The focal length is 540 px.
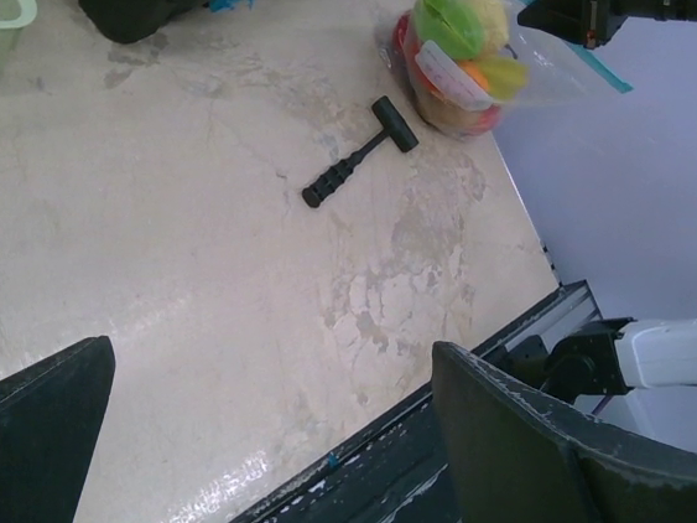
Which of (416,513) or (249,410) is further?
(416,513)

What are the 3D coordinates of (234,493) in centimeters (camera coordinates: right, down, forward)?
(-8.9, 17.9, 40.5)

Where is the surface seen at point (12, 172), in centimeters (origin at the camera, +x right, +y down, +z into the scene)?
(-24.4, -6.4, 36.3)

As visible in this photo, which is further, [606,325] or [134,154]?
[606,325]

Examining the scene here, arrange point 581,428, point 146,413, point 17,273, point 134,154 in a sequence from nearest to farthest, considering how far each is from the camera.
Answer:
point 581,428 < point 17,273 < point 146,413 < point 134,154

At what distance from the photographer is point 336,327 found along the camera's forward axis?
521 mm

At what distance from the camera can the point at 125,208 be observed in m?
0.413

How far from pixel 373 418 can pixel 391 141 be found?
0.335 metres

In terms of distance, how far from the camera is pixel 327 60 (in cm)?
63.8

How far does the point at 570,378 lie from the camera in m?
0.565

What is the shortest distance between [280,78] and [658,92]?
50.8 centimetres

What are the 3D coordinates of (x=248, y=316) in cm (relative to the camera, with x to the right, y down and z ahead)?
(-8.8, 4.8, 45.9)

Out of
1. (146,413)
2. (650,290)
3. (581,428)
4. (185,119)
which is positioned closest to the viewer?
(581,428)

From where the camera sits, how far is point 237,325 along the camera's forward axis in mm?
451

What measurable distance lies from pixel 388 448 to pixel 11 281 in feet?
1.168

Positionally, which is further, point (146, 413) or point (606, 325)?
point (606, 325)

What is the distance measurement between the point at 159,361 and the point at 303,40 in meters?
0.412

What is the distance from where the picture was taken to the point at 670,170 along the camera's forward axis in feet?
2.478

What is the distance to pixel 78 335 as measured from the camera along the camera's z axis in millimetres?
362

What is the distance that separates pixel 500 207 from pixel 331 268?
35.3 centimetres

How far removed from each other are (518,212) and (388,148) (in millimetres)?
267

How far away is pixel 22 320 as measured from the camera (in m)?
0.341

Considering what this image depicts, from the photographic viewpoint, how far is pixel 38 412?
0.098 m
